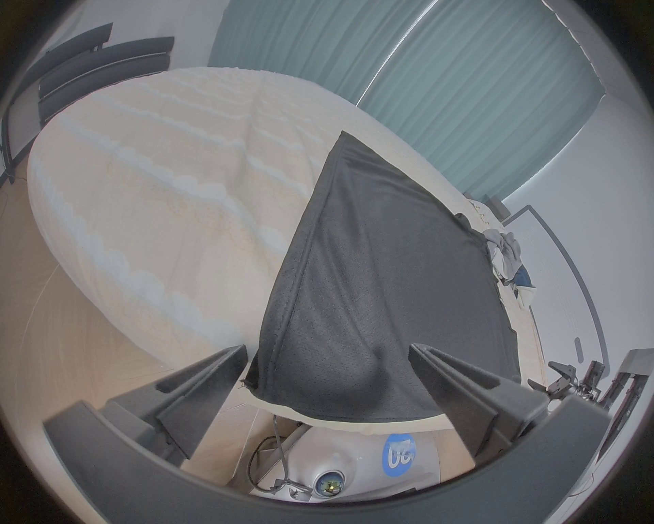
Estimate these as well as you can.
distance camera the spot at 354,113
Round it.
The distance from the camera to the spot at 354,113 is 60cm.
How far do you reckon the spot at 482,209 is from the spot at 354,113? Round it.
The direct distance between the spot at 482,209 and the spot at 354,113 works out to 130cm.
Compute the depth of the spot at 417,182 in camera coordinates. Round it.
The spot at 417,182 appears at a camera distance of 43cm.
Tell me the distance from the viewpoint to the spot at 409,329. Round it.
Seen from the camera, the spot at 409,329 lies at a depth of 15cm.
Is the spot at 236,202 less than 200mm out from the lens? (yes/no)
yes
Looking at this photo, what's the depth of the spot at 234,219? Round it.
Looking through the camera, the spot at 234,219 is about 12cm away.
